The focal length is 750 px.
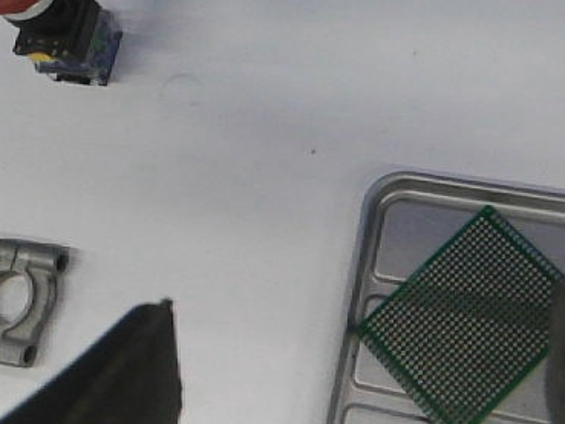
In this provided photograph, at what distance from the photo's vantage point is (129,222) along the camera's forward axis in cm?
35.7

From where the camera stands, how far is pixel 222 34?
0.377m

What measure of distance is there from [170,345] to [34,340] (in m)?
0.246

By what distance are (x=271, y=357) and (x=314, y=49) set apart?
146mm

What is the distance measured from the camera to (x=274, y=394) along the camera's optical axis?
1.046ft

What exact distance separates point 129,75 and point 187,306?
123 millimetres

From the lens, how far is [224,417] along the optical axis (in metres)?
0.321

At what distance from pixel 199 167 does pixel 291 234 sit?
0.187ft

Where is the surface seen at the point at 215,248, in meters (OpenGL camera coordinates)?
(-0.030, -0.016, -0.344)

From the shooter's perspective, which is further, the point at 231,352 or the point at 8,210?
the point at 8,210

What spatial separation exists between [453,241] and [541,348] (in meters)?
0.055

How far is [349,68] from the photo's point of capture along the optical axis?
1.163 ft

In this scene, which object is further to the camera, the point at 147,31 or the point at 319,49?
the point at 147,31

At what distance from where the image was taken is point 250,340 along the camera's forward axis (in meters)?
0.328

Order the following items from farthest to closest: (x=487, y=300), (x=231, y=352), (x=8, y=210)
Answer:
(x=8, y=210) > (x=231, y=352) > (x=487, y=300)

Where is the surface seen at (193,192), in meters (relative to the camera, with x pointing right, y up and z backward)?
(-0.041, 0.010, -0.355)

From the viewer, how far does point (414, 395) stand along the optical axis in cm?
30.3

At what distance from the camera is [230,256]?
13.43 inches

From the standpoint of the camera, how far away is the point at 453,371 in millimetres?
302

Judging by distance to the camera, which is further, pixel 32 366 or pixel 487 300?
pixel 32 366

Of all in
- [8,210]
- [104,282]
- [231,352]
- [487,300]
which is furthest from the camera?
[8,210]

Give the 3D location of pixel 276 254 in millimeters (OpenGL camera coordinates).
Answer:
(-3, -19, -336)

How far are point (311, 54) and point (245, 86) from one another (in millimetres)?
36
